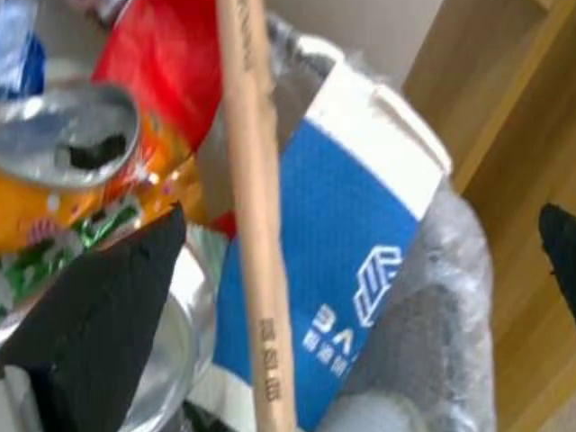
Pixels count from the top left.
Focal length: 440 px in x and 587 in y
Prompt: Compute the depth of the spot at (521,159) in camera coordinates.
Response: 54.5 cm

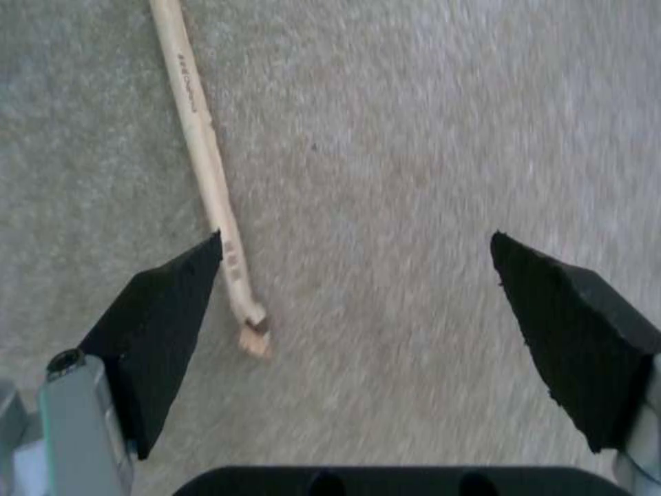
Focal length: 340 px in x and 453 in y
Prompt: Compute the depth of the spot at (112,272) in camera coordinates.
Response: 23.2 cm

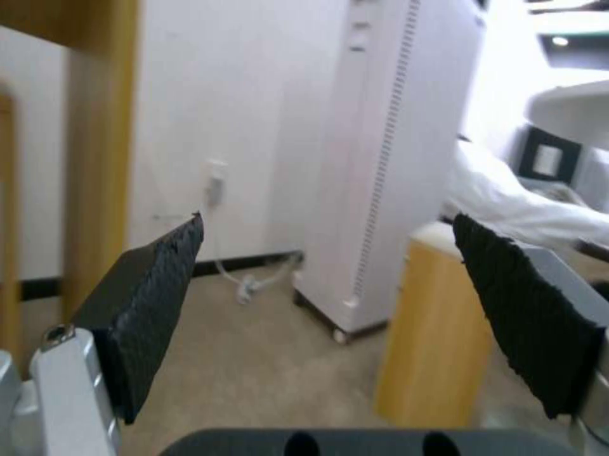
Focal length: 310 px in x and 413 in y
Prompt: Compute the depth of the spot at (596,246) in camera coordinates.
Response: 118.3 cm

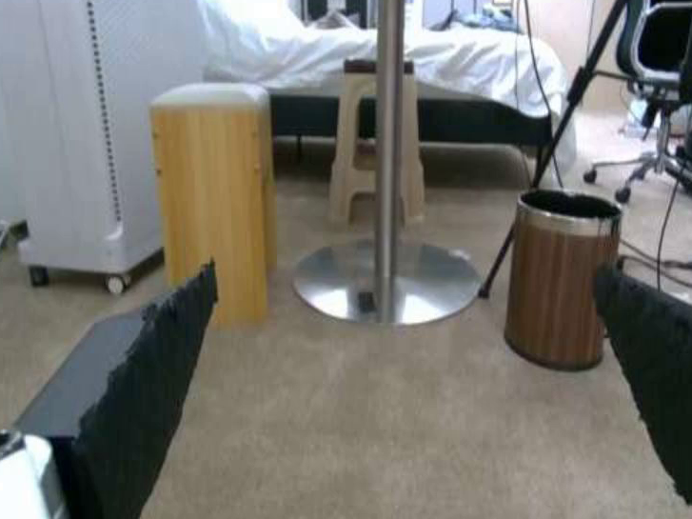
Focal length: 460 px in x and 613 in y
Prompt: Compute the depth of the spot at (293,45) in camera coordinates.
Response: 219.2 cm

